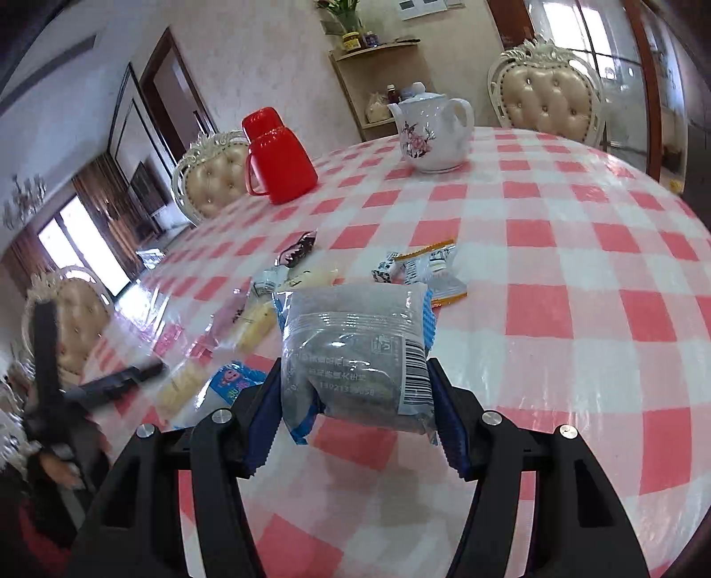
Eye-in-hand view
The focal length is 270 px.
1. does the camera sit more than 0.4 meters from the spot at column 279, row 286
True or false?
False
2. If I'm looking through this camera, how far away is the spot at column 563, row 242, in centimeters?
Somewhere near 22.0 centimeters.
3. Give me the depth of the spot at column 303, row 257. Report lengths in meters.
It's roughly 0.359 meters from the lens.
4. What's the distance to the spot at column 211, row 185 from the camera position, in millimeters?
Around 1132 millimeters.
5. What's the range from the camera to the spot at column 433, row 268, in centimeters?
21.9 centimeters, roughly.
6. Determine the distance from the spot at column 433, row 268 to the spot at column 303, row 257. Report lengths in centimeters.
Approximately 19.6 centimeters.
